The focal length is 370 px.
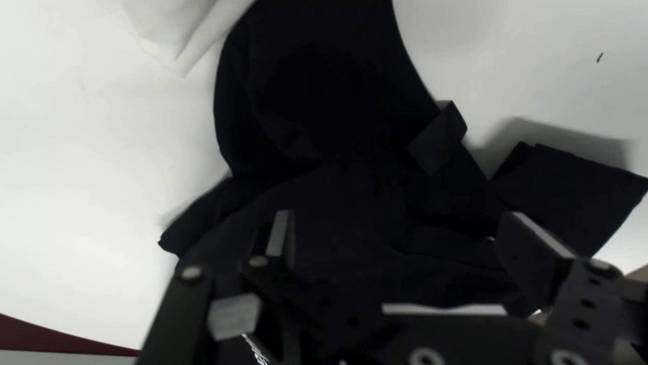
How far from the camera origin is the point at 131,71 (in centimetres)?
22.0

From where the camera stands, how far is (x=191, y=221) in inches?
10.92

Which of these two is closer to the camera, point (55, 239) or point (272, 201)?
point (272, 201)

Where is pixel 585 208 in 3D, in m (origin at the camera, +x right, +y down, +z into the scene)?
(0.157, 0.015, 0.224)

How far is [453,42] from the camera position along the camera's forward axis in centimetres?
19.9

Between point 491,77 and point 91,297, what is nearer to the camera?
point 491,77

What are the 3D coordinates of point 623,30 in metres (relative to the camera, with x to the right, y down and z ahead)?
(0.152, -0.078, 0.189)

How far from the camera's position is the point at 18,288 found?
1.195 ft

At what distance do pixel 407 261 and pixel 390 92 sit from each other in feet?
0.361

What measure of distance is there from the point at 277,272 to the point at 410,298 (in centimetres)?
17.8

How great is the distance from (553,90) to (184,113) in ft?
0.718

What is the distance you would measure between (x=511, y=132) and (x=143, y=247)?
0.291 m

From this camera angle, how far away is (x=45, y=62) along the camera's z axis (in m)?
0.222

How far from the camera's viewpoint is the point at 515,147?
0.724 ft

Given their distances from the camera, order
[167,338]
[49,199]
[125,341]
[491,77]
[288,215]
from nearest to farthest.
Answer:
[167,338] → [288,215] → [491,77] → [49,199] → [125,341]

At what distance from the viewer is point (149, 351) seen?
8.3 centimetres

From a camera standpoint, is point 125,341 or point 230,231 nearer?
point 230,231

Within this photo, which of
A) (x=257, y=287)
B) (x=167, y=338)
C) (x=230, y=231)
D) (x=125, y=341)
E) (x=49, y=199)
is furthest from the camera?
(x=125, y=341)

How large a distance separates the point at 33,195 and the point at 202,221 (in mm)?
137

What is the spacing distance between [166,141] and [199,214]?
0.059 m

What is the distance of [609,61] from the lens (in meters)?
0.199

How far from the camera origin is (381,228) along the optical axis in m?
0.230

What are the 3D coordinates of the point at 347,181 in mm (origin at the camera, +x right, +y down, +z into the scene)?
(13, -1, 216)
